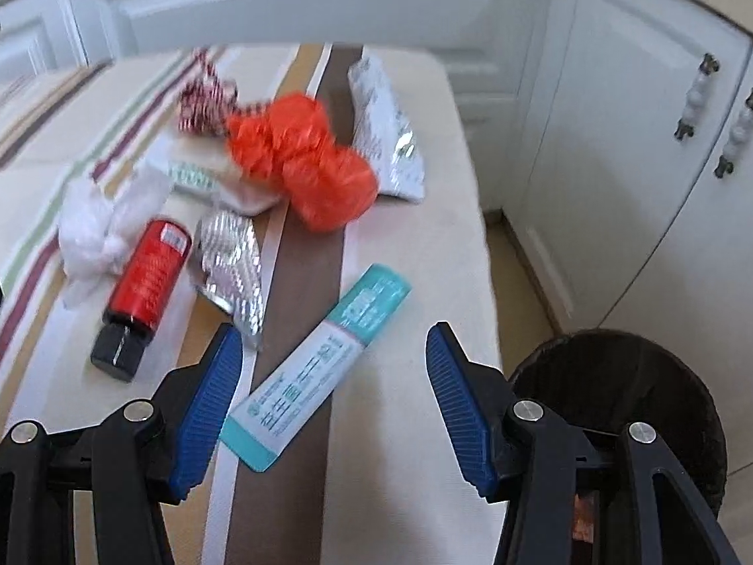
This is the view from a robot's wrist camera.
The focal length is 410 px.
Operator: Would you say the teal sachet located at (319, 366) is wider than 0.87 cm? Yes or no?
Robot: Yes.
Operator: What depth would a depth sensor at the camera report for the white crumpled wad located at (96, 226), in cm?
Robot: 15.5 cm.
Operator: I need the actual distance from the black cap located at (120, 350) to the black bin located at (625, 412), not the on-screen one. Answer in cm.
Robot: 46.5 cm.
Operator: Between the silver printed packet located at (386, 134) and the silver foil wrapper located at (231, 267), how far is it, in cm?
Robot: 10.8 cm.
Operator: depth of the orange bag located at (302, 160)
Answer in cm.
Robot: 16.6 cm.
